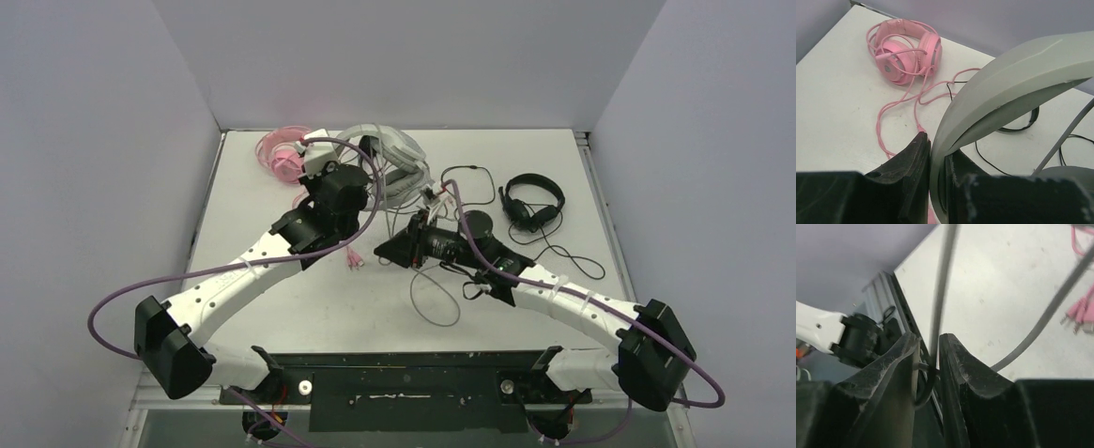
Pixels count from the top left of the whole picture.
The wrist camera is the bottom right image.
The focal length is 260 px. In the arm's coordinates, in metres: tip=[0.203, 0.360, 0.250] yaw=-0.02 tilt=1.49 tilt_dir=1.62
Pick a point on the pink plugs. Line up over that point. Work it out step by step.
Pink plugs: pixel (1087, 311)
Going straight down, the gripper lands at: (1060, 409)
Offset right in the image: about 0.065 m
Offset up in the image: about 0.110 m
Image right, in the arm's axes = (cos(yaw), sin(yaw)) = (cos(-0.02), sin(-0.02)) = (1.000, -0.020)
Image up, in the arm's axes = (-sin(yaw), cos(yaw)) = (0.020, 1.000)
Move = offset right * image right + offset up * image up = 0.065 * (1.000, -0.020) + 0.110 * (0.020, 1.000) = (0.067, 0.109) m
Target = tip + move = (0.203, 0.360) + (0.067, 0.109) = (0.270, 0.469) m
Length of the move = sqrt(0.067^2 + 0.109^2) = 0.128 m
Lined up before moving (within 0.02 m)? 0.128 >= 0.02, so no
